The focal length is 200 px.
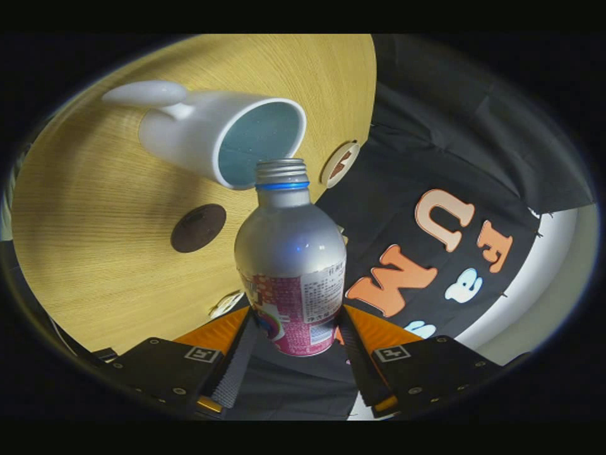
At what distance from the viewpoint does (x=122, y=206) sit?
144 mm

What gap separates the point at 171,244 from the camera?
0.789 feet

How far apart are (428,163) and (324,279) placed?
1022 millimetres

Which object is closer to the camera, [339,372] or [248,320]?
[248,320]

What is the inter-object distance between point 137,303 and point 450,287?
108.9 cm

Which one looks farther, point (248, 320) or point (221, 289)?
point (221, 289)

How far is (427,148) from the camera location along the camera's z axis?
803 millimetres

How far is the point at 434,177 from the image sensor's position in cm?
80.6

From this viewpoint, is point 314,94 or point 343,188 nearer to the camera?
point 314,94

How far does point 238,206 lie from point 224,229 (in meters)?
0.053

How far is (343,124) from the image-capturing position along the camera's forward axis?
0.561 m

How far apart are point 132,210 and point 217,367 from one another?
0.648 ft

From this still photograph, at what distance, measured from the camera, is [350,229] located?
0.864 m

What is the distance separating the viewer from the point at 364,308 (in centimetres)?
79.1

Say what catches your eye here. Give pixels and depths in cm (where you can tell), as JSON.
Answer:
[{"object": "silver bottle", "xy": [290, 253], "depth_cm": 9.8}, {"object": "dark round coaster", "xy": [198, 227], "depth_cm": 27.7}, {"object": "light round disc", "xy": [340, 164]}, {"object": "white cup", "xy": [211, 133], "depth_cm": 9.6}, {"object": "wooden table", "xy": [91, 253]}]

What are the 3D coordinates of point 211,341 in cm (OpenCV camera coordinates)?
(-4.9, 7.0, 8.4)

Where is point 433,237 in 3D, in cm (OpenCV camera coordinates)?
(59.1, 4.7, 77.6)

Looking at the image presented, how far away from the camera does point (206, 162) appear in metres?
0.107
